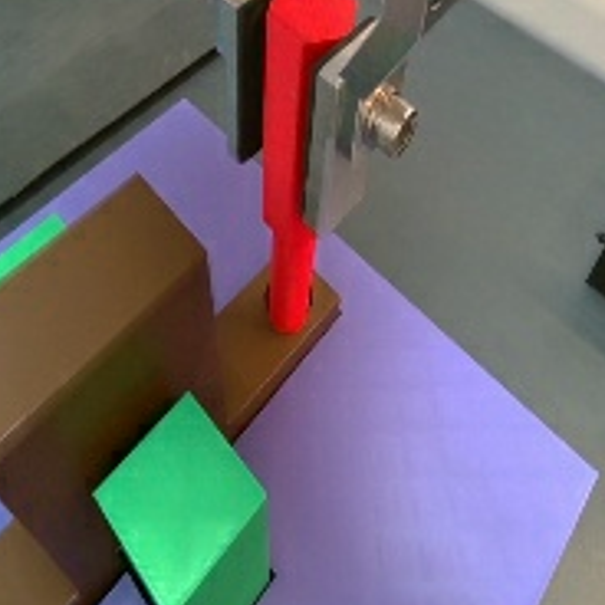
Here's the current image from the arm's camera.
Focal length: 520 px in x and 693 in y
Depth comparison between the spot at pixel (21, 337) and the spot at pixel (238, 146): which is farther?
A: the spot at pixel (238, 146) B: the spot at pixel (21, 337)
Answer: A
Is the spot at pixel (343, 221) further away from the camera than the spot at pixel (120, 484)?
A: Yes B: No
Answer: A
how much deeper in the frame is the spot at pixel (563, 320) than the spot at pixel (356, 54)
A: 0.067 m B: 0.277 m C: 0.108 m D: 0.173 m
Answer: D
